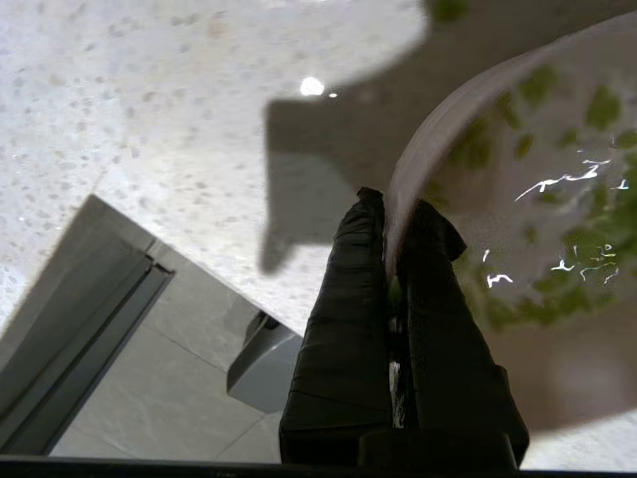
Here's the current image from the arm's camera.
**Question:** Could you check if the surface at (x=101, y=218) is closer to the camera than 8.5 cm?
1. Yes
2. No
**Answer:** 2.

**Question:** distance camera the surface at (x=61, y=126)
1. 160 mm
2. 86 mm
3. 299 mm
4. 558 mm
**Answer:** 1.

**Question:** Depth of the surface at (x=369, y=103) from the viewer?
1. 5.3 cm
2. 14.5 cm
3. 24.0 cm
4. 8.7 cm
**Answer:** 2.

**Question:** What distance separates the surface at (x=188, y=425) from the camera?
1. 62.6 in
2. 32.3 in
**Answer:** 1.

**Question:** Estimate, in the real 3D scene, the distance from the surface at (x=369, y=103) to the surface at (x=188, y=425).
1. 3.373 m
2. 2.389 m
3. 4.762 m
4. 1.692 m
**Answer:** 4.

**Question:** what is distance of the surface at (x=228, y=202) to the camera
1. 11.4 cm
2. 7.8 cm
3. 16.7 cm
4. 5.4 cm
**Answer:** 3.

